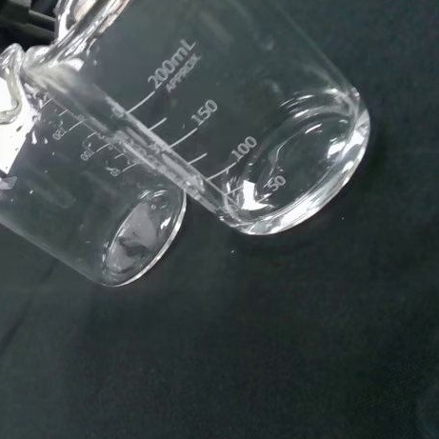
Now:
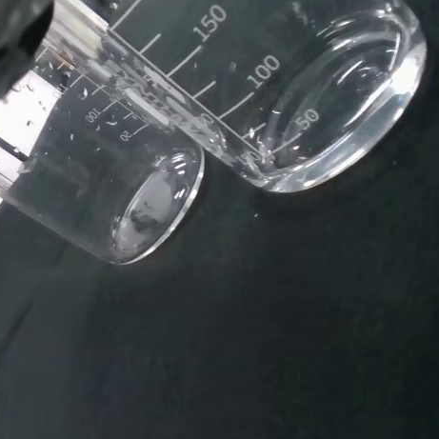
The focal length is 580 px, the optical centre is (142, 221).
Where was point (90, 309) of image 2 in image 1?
[83, 324]
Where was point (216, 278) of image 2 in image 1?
[199, 303]
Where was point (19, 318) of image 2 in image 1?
[11, 330]
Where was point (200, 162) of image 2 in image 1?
[182, 199]
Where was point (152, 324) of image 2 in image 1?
[143, 340]
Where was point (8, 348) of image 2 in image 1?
[1, 357]
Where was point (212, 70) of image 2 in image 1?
[204, 142]
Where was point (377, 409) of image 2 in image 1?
[326, 410]
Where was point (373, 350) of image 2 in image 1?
[324, 366]
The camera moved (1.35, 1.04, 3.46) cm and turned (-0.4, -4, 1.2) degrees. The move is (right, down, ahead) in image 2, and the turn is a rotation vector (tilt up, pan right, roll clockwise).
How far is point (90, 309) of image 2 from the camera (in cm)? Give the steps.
Same point in image 1: (83, 324)
Lens distortion: small
Corrected for the turn = (83, 324) rotated by (0.4, 4, -1.2) degrees = (126, 320)
Disparity in x = 126 - 90 = 36 px
Pixels from centre = 126 - 142 = -16 px
Depth = (focal length * move right - pixels from centre * move ahead) / disparity = (580 * 1.35 - (-16) * 3.46) / 36 = (783 - (-55.36)) / 36 = 838.36 / 36 = 23.3 cm
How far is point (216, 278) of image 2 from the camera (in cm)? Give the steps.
Same point in image 1: (199, 303)
Lens distortion: small
Corrected for the turn = (199, 303) rotated by (0.4, 4, -1.2) degrees = (242, 298)
Disparity in x = 242 - 216 = 26 px
Pixels from centre = 242 - 142 = 100 px
Depth = (focal length * move right - pixels from centre * move ahead) / disparity = (580 * 1.35 - 100 * 3.46) / 26 = (783 - 346) / 26 = 437 / 26 = 16.8 cm
